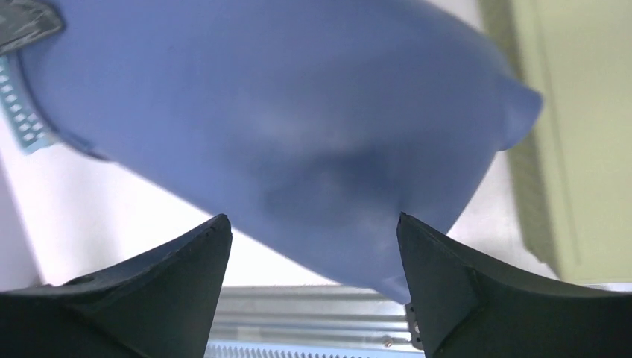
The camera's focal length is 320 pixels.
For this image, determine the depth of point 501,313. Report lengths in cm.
6.8
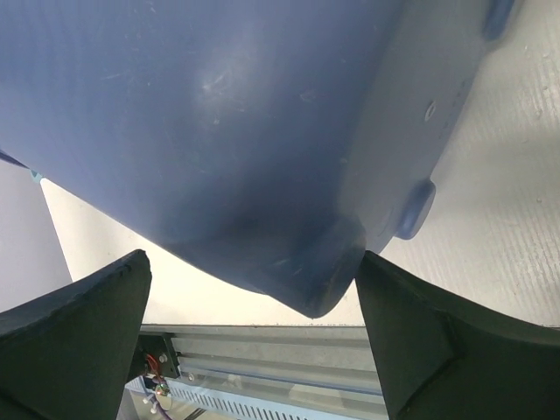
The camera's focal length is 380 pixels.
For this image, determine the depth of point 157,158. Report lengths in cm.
11.3
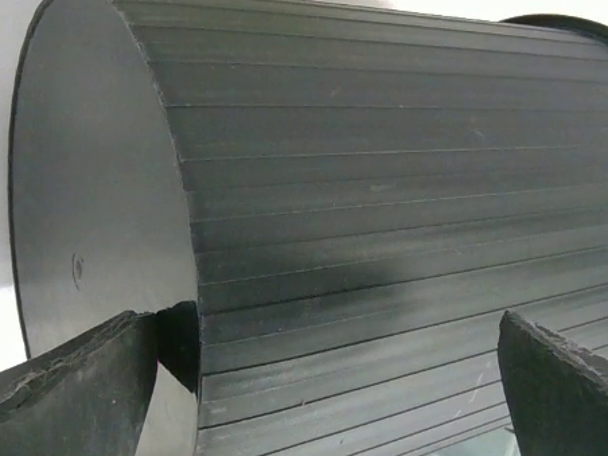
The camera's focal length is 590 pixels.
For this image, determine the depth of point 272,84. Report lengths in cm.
15.2
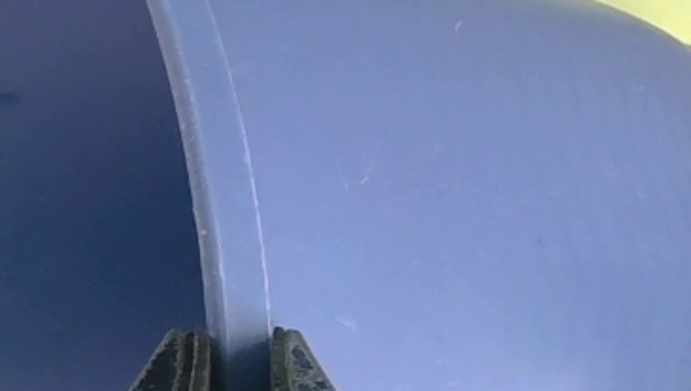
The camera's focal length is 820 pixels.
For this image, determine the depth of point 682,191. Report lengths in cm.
22.7
